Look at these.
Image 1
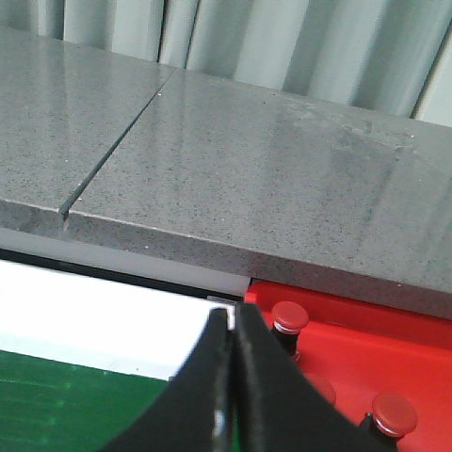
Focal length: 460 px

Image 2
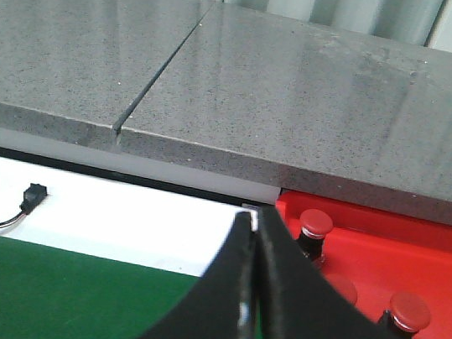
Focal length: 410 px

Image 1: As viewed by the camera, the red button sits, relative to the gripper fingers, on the right.
